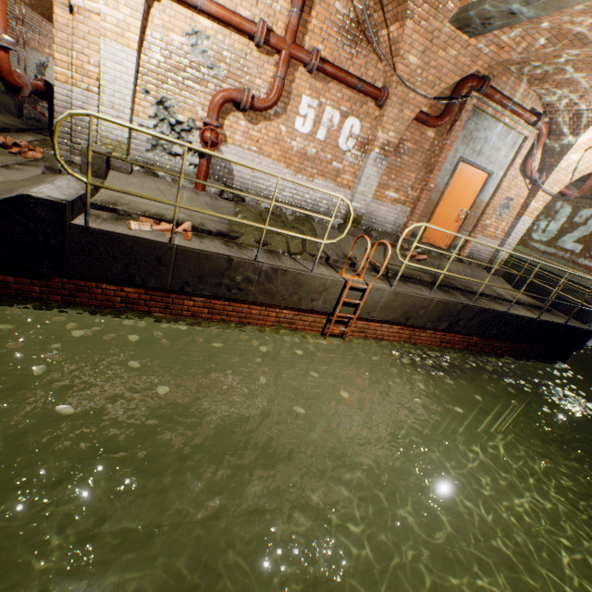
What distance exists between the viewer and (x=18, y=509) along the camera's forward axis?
4.79m

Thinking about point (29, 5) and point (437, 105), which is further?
point (29, 5)

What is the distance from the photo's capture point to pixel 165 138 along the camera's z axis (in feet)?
11.7

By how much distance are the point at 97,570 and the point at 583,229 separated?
71.1ft

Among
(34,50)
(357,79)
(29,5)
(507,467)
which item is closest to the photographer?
(357,79)

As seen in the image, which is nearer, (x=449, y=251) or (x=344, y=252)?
(x=344, y=252)

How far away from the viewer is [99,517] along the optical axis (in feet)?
16.6

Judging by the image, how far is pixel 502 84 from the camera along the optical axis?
22.0ft

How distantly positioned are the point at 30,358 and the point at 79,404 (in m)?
1.13

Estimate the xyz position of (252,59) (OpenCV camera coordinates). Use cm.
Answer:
(-78, -418, 523)

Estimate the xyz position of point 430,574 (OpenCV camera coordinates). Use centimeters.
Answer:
(287, 595, 632)

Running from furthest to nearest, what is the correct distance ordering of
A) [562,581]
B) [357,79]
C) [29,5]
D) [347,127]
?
1. [29,5]
2. [562,581]
3. [347,127]
4. [357,79]

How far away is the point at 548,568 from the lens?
7.41 metres

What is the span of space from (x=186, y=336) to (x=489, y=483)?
32.1 feet

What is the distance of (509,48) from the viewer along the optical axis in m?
5.16

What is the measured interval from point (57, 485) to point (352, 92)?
357 inches

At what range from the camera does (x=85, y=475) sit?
17.5ft

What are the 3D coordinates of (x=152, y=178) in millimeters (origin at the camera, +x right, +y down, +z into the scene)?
(-2661, -2165, 5477)

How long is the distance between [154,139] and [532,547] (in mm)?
12984

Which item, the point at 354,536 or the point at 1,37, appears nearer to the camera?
the point at 1,37

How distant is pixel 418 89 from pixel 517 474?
37.1 feet

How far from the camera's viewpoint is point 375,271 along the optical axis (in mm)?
6395

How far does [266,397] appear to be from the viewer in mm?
6191
